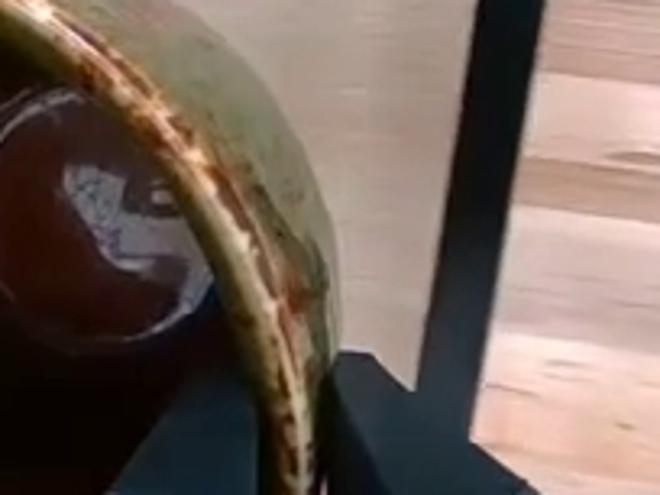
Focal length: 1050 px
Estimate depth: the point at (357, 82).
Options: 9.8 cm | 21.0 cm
21.0 cm
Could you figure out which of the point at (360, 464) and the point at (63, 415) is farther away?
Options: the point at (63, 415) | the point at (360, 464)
the point at (63, 415)
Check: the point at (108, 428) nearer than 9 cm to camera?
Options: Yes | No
No
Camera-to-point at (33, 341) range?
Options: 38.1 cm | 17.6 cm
17.6 cm
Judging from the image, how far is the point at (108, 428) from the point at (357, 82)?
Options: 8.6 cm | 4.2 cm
8.6 cm
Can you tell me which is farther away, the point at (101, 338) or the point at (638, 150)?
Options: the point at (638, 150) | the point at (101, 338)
the point at (638, 150)
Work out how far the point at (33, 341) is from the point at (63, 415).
1.6 cm.
